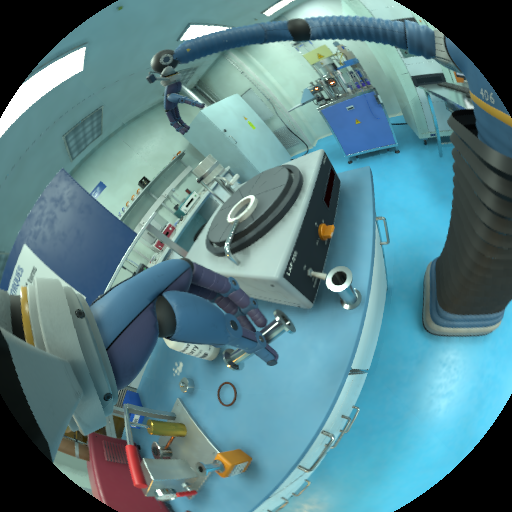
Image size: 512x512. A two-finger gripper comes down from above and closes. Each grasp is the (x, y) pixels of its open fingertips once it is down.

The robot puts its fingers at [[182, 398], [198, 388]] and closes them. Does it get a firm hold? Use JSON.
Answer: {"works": false, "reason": "slips"}

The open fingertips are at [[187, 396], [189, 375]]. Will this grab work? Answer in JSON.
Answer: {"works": true}

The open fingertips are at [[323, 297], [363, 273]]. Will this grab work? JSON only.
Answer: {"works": true}

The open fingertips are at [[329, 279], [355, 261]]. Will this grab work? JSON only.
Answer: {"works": false, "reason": "slips"}

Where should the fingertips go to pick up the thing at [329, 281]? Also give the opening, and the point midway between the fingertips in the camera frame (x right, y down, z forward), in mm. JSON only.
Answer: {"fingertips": [[328, 297], [360, 276]], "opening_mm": 60, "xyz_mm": [135, 48, 241]}

